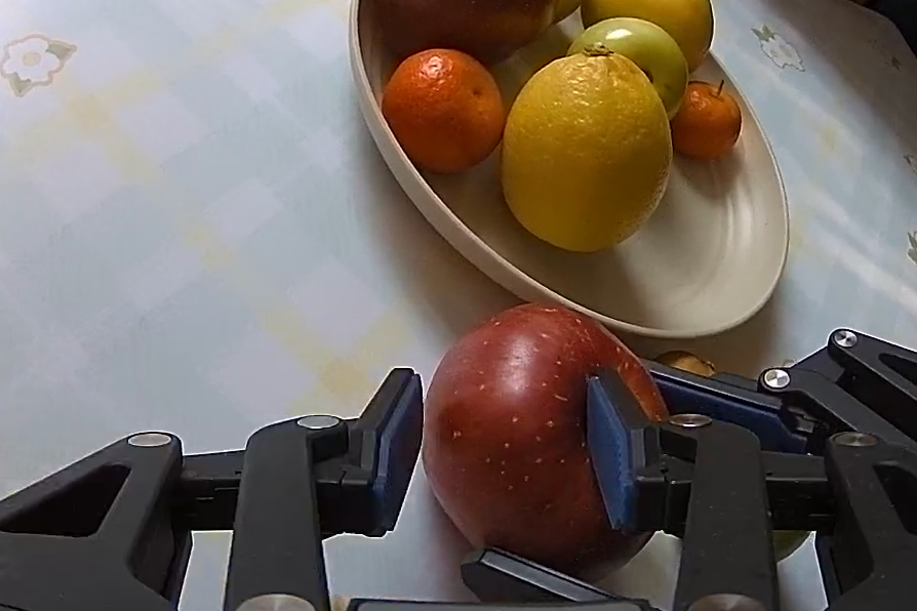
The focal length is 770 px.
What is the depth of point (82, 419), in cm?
15.6
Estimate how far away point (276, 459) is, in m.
0.09
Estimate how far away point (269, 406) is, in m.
0.18
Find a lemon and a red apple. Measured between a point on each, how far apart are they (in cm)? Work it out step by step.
Lemon: pixel (586, 130), depth ≈ 21.8 cm
Red apple: pixel (506, 454), depth ≈ 14.6 cm
Gap in the image plane ≈ 7.4 cm
Depth gap = 21.8 - 14.6 = 7.2 cm
Straight-line distance = √(gap in the image plane² + depth gap²) = √(7.4² + 7.2²) = 10.3 cm
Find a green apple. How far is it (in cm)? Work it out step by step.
Position in the image: (643, 33)
Opposite edges: (591, 25), (685, 84)
Apparent size = √((685 - 591)² + (84 - 25)²) = 111 px
Physical size ≈ 4.2 cm
Depth = focal length × physical size / apparent size = 770 × 4.2 / 111 = 29.1 cm
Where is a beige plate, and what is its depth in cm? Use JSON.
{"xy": [700, 270], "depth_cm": 29.0}
